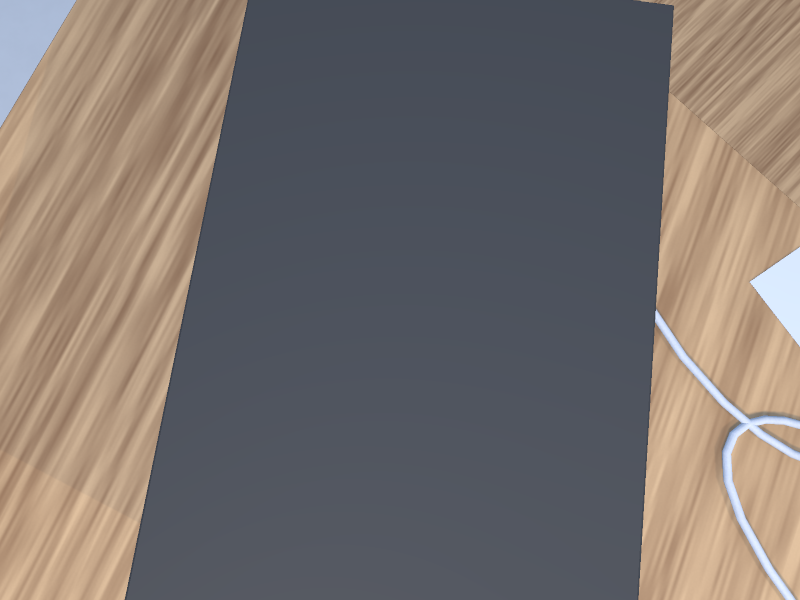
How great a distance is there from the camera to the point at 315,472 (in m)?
0.17

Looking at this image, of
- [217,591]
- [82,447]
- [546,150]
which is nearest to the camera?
[217,591]

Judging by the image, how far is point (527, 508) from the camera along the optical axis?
16.4 centimetres

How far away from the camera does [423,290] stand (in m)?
0.17

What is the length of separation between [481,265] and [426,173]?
0.03 meters

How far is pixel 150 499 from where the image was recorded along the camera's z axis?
0.16 metres

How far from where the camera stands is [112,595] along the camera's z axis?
23.0 cm

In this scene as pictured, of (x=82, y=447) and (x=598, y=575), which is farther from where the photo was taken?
(x=82, y=447)

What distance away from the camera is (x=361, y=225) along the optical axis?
0.18 m

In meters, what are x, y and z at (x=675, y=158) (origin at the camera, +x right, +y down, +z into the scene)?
(0.125, -0.064, 0.265)

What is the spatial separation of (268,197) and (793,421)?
227mm

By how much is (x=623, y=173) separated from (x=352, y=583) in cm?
14.4

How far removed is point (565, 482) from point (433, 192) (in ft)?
0.30

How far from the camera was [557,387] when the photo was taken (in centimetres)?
17.0

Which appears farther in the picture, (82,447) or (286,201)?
(82,447)

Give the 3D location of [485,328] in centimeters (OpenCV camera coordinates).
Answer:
(2.5, 0.8, 17.2)

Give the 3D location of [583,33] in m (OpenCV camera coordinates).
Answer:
(0.059, -0.086, 0.190)

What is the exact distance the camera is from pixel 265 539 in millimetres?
162

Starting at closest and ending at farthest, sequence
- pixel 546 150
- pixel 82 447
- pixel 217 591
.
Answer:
1. pixel 217 591
2. pixel 546 150
3. pixel 82 447

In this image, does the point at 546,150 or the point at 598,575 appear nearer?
the point at 598,575

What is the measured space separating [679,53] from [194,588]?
0.960 feet

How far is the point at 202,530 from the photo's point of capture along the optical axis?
16.2 cm

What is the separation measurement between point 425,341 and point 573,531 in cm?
6.7
